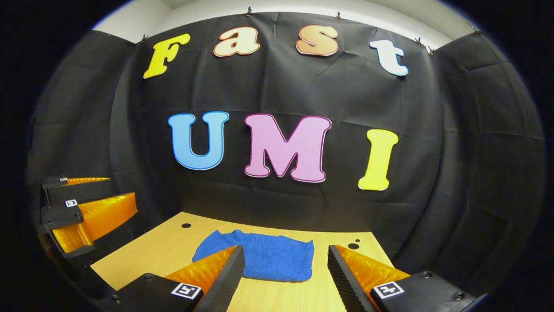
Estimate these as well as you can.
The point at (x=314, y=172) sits 76.1 cm from the camera.
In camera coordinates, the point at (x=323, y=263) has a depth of 53.9 cm.
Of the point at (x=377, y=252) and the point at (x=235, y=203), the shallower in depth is the point at (x=377, y=252).
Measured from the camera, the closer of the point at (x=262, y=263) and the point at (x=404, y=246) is the point at (x=262, y=263).
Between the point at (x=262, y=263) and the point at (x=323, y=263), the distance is 23.6 cm.
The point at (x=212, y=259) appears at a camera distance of 10.3 cm.
